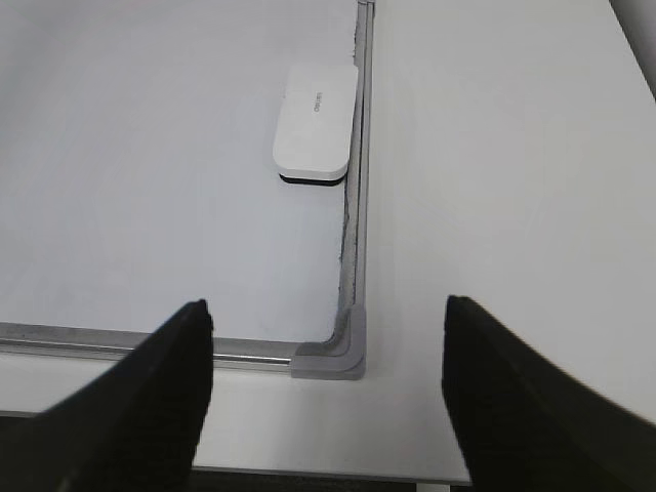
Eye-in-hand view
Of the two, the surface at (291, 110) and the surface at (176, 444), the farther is the surface at (291, 110).
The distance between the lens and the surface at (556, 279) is 366 mm.
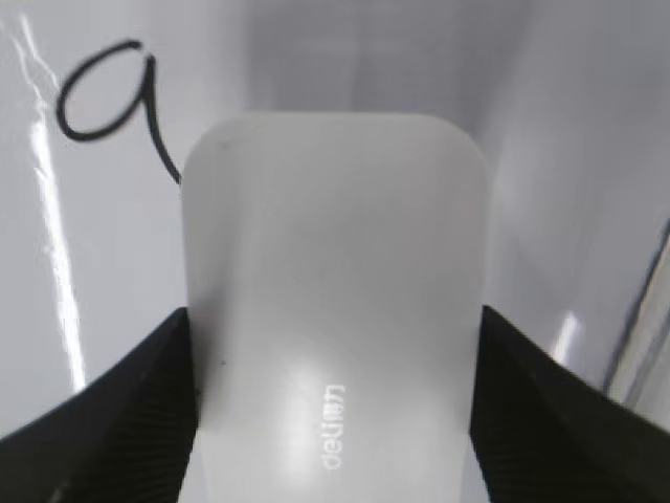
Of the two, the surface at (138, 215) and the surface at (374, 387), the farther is the surface at (138, 215).
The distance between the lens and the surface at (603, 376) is 221 mm.
